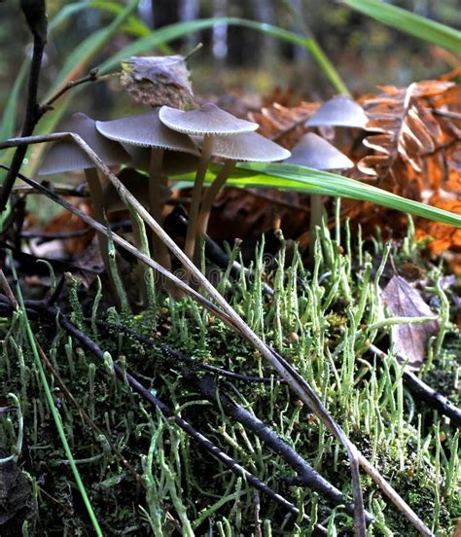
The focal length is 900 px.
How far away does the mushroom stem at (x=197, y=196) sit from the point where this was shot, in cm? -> 34.3 cm.
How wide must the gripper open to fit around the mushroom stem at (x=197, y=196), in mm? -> 3 mm.
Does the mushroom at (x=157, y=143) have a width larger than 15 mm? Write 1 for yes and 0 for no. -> 1
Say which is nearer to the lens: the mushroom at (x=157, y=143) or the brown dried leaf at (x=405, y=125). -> The mushroom.
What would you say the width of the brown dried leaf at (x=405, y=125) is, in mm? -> 40 mm.
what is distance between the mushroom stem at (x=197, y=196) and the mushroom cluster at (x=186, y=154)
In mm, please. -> 23 mm.
